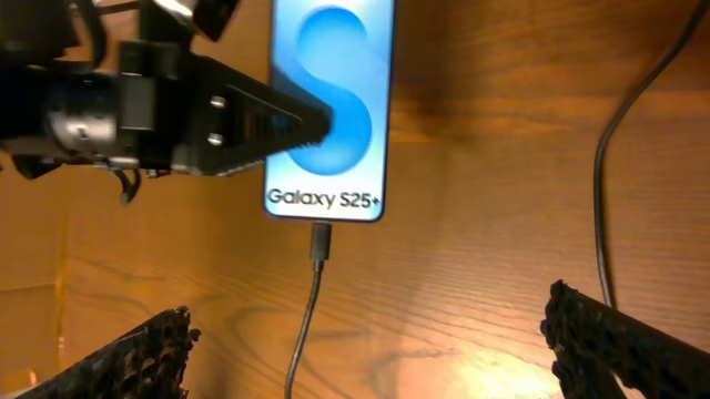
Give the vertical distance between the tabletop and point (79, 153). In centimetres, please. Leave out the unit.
21.7
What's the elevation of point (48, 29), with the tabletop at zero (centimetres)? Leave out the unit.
23.1
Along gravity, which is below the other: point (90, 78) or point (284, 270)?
point (284, 270)
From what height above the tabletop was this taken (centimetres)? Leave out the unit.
29.8
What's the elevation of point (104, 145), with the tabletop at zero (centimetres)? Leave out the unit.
21.2
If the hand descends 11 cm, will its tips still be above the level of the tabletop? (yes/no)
yes
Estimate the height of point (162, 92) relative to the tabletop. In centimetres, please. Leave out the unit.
20.2
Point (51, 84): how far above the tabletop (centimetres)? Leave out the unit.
22.9
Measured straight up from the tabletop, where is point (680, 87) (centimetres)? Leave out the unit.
0.0
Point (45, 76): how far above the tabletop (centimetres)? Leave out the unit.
23.0
